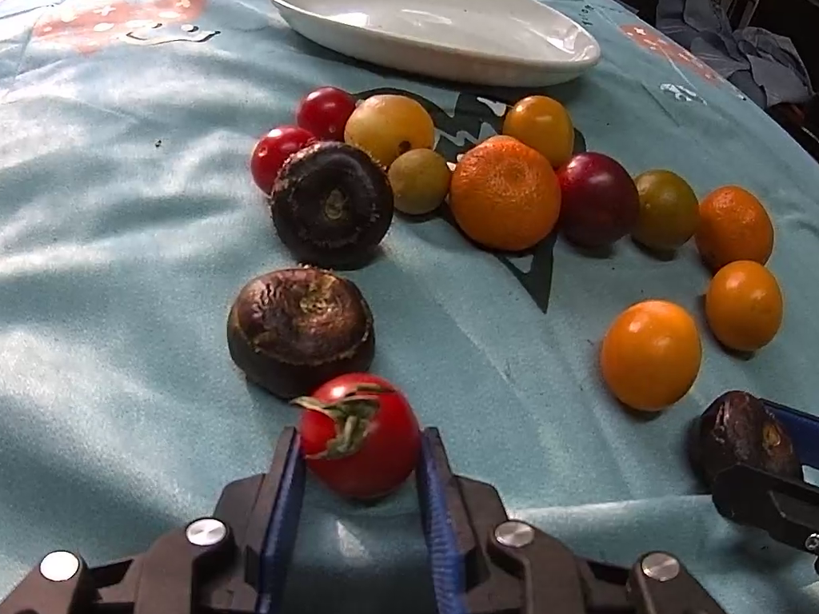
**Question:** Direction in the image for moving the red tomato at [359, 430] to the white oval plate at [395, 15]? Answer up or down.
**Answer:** up

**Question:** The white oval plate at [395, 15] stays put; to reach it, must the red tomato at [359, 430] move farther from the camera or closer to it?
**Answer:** farther

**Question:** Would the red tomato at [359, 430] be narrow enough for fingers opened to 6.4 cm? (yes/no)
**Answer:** yes

